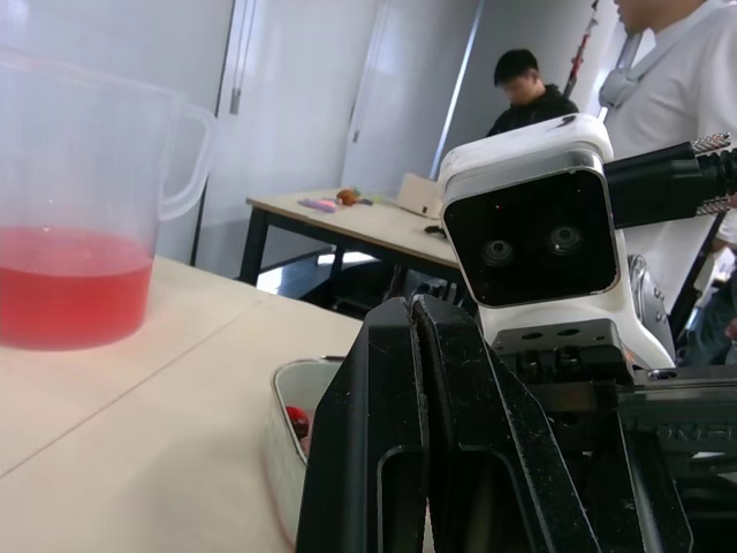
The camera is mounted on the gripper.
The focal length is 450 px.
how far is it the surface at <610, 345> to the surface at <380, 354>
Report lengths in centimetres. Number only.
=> 7.6
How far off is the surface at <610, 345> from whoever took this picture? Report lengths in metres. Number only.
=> 0.115
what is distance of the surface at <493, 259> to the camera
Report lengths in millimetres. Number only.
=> 128
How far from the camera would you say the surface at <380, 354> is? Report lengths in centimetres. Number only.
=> 7.0
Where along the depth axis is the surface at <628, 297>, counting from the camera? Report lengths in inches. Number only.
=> 5.3
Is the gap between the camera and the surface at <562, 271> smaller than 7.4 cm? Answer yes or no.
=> No
